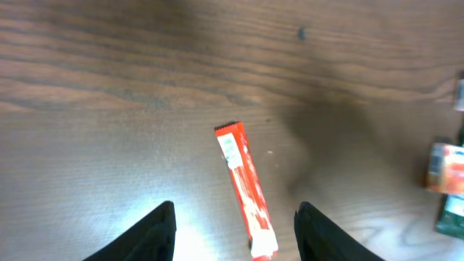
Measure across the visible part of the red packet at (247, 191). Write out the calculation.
Physical size ≈ 2.7 cm
Endpoints: (237, 195), (260, 188)
Size in pixels = √((260 − 237)² + (195 − 188)²) = 24 px
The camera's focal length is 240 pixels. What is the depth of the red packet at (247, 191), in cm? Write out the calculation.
Distance = focal length × physical size ÷ size in pixels = 240 × 2.7 ÷ 24 = 27.0 cm
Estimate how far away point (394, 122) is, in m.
0.342
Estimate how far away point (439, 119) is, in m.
0.381
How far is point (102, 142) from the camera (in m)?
0.206
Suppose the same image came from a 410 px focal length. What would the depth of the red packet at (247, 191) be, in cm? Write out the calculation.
Distance = focal length × physical size ÷ size in pixels = 410 × 2.7 ÷ 24 = 46.1 cm
